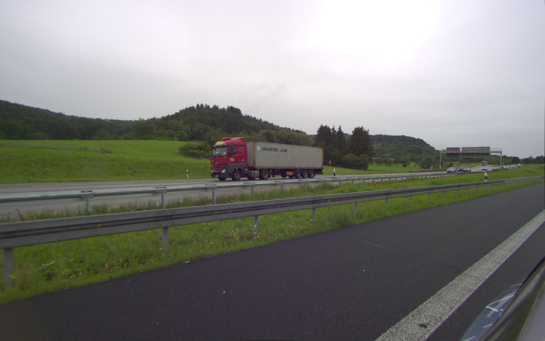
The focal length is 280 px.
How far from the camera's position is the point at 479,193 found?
53.4ft

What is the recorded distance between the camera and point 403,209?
9.98m

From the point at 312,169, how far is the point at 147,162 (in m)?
19.3

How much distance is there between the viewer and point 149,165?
31.6 meters

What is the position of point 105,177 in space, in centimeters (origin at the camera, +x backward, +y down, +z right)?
(-2627, 92, -1523)

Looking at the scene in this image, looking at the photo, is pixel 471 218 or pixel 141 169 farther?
pixel 141 169

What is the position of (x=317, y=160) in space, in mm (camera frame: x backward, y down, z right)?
(-34960, -850, 6050)

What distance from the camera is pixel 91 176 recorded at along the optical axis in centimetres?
2555

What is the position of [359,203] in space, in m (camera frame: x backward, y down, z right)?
(-10.39, 1.29, 3.34)

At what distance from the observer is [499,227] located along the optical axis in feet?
23.6

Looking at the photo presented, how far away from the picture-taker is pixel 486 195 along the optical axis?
16.2 metres

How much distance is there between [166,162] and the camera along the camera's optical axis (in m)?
33.9

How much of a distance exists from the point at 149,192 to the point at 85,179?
62.1 ft

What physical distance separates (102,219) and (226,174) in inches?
719

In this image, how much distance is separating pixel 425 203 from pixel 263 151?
18266mm

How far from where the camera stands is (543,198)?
48.8ft

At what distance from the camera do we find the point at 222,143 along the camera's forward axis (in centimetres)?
2620

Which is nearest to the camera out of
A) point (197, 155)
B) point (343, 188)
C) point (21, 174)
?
point (343, 188)

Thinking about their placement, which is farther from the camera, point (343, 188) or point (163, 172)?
point (163, 172)

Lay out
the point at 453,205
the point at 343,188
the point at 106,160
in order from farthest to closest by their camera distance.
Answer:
the point at 106,160 > the point at 343,188 > the point at 453,205

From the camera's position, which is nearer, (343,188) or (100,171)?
(343,188)

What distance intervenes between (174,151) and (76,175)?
31.9 m

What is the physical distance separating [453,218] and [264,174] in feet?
67.2
